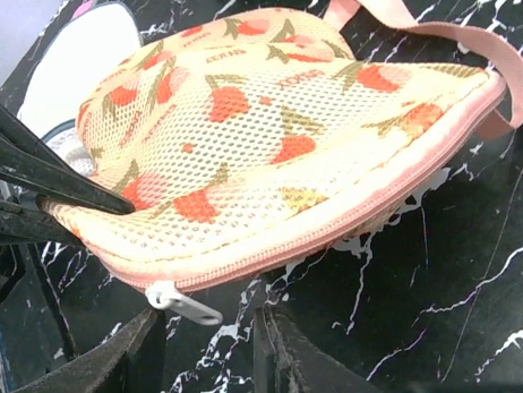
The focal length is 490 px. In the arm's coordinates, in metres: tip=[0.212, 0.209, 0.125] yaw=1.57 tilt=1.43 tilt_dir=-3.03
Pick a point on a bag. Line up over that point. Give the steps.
Bag: at (265, 141)
Where the gripper would land: (207, 315)
Error right in the image ≈ 0.019 m
Error up in the image ≈ 0.067 m
Image right, in the arm's axes = (cos(yaw), sin(yaw)) = (cos(1.57), sin(1.57)) = (0.001, 1.000)
Image up, in the arm's axes = (-sin(yaw), cos(yaw)) = (-1.000, 0.001)
Move = error right × image right + error up × image up = 0.019 × (0.001, 1.000) + 0.067 × (-1.000, 0.001) = (-0.067, 0.019) m
New position = tip + move = (0.212, 0.209) + (-0.067, 0.019) = (0.145, 0.228) m
Distance to move = √((-0.067)² + 0.019²) = 0.070 m
Lined up to begin with (within 0.02 m)? 0.070 ≥ 0.02, so no
